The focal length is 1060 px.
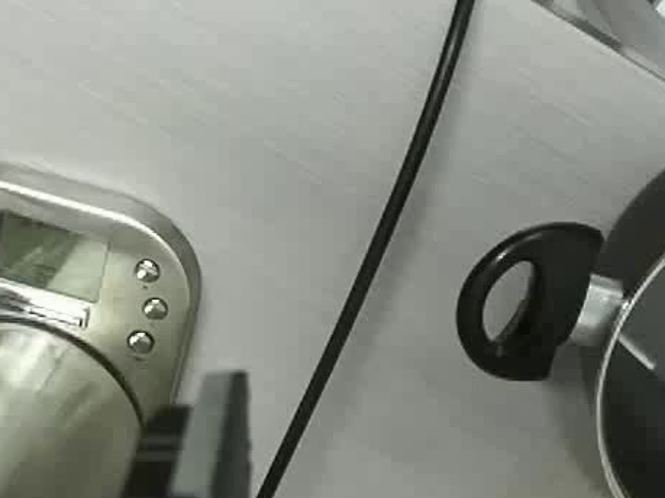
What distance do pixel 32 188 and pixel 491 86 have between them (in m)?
0.259

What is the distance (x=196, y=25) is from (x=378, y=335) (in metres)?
0.204

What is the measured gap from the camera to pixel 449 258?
59.8 centimetres

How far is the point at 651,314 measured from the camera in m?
0.587

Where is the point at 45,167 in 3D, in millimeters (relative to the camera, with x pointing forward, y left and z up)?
(603, 162, 46)

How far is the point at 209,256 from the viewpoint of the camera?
2.018 ft

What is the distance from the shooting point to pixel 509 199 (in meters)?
0.580

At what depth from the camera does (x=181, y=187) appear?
599mm

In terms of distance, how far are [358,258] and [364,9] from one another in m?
0.140

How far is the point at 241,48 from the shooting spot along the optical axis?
22.18 inches

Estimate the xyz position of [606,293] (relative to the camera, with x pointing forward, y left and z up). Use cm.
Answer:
(48.8, -12.6, -2.1)

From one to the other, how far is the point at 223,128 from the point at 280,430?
196 millimetres

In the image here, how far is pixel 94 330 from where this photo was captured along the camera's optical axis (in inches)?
24.33

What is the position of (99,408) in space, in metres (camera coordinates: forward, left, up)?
(0.616, 0.136, -0.094)

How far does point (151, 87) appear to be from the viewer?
0.577 meters

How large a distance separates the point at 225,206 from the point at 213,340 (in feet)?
0.289

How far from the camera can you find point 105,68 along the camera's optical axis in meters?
0.575

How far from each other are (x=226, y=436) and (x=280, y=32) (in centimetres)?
44.4
